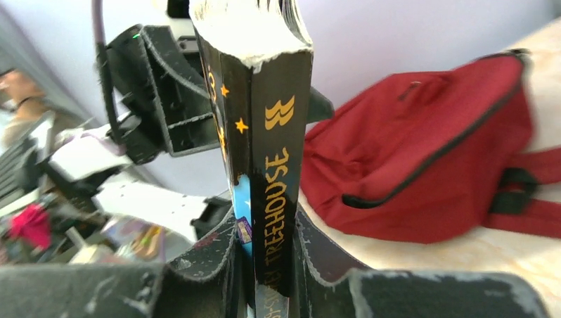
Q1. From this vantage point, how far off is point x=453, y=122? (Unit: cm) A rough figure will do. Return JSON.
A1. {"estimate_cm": 38}

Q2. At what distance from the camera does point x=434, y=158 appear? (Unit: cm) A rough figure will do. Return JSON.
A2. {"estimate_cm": 36}

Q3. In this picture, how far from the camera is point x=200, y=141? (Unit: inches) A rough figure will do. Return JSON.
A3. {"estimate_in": 9}

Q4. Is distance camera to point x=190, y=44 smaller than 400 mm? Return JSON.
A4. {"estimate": true}

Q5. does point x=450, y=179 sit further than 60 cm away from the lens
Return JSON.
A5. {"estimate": false}

